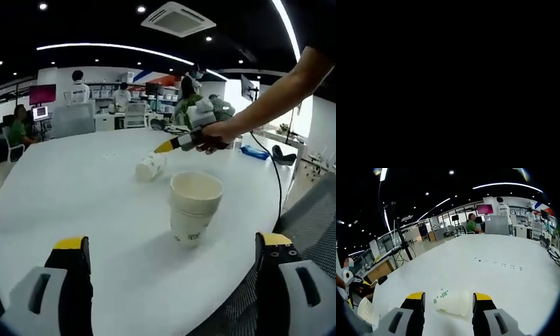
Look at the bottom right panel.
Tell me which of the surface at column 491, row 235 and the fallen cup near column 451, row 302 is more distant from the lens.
the surface at column 491, row 235
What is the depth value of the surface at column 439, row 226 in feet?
16.3ft
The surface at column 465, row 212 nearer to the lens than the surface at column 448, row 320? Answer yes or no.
no
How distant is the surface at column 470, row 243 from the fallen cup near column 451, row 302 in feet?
1.7ft
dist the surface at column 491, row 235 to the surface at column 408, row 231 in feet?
18.7ft
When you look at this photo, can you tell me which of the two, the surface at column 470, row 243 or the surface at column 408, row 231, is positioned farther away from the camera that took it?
the surface at column 408, row 231
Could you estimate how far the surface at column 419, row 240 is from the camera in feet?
17.0ft
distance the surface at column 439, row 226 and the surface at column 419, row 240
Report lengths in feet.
5.9ft
